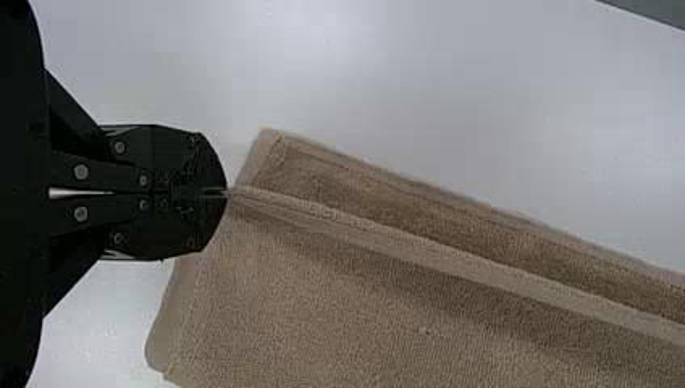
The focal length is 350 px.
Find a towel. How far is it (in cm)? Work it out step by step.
Position in the image: (367, 282)
Endpoints: (178, 258), (632, 257)
Apparent span = sqrt((632 - 178)^2 + (258 - 257)^2) = 454 px
True span ≈ 31.6 cm
Distance = focal length * true span / apparent span = 350 * 31.6 / 454 = 24.4 cm
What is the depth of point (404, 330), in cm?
22.8
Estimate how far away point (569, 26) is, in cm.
27.7
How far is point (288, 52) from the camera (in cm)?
27.7
